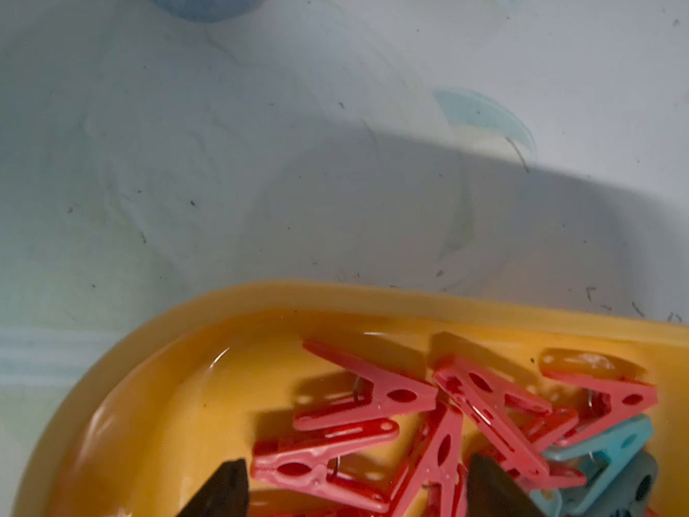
If a hook dragged the shallow yellow-orange plastic tray @ (200, 384) horizontally until it reached the nearer side edge of the picture, would it move left or right?
left
To hold on to the shallow yellow-orange plastic tray @ (200, 384) for as long as possible while panning, which way should the camera go, right or left?
left
